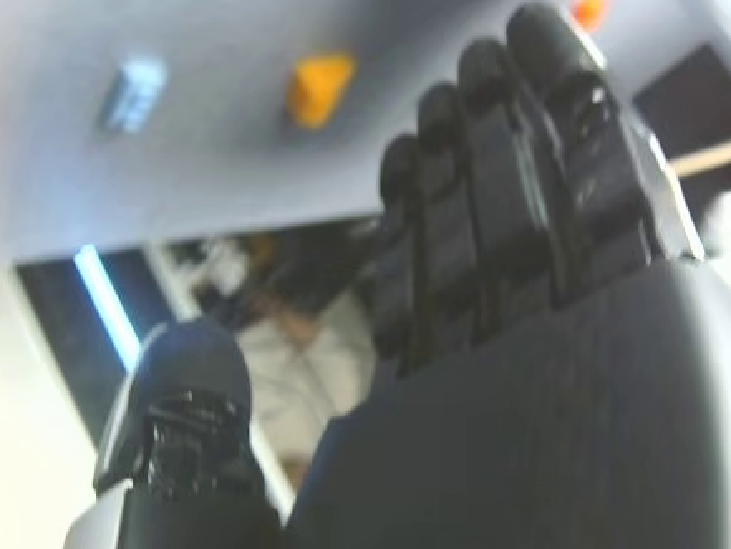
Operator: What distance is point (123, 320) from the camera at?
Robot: I'd estimate 60.4 cm.
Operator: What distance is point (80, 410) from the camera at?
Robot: I'd estimate 54.9 cm.
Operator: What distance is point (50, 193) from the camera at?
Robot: I'd estimate 30.1 cm.
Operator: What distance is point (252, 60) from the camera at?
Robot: I'd estimate 27.9 cm.
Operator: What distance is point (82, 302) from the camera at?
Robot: I'd estimate 59.0 cm.
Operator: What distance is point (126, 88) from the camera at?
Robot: I'd estimate 24.6 cm.
